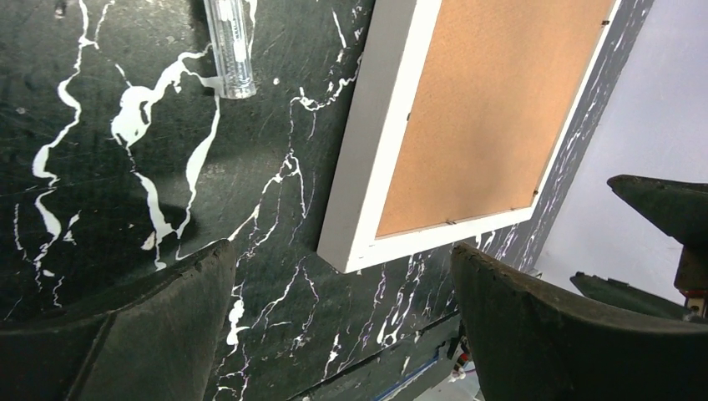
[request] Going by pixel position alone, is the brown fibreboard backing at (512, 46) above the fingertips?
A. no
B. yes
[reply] B.
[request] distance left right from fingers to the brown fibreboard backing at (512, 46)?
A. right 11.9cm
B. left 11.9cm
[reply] A.
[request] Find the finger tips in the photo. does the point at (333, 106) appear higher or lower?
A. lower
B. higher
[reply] B.
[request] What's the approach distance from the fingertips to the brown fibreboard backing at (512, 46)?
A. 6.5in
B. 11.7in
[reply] A.
